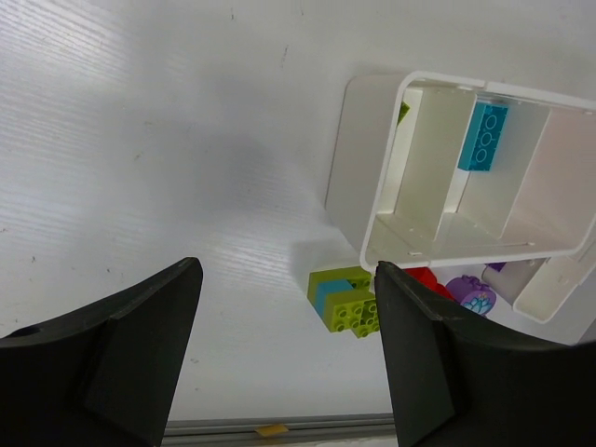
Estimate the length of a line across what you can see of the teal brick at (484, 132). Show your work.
Actual span ≈ 6.4 cm
Opposite edges: (473, 171), (493, 104)
Apparent span = √((493 - 473)² + (171 - 104)²) = 70 px
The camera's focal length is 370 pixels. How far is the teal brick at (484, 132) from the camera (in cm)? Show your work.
Distance = focal length × actual span / apparent span = 370 × 6.4 / 70 = 33.8 cm
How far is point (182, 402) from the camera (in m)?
0.386
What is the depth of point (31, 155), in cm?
24.5
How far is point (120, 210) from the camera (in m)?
0.281
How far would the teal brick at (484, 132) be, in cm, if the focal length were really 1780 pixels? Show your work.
Distance = focal length × actual span / apparent span = 1780 × 6.4 / 70 = 162.7 cm
